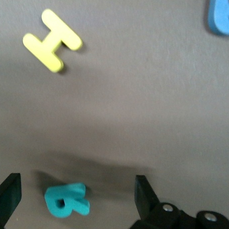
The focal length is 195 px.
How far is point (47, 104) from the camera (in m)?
0.15
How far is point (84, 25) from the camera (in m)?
0.13
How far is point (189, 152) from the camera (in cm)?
14.6
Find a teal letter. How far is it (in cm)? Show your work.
Pixel: (66, 200)
Endpoints: (46, 204), (85, 198)
Size in the image = √((85 - 46)² + (204 - 198)²) = 39 px
Physical size ≈ 3.2 cm
Distance = focal length · physical size / size in the image = 195 · 3.2 / 39 = 16.0 cm
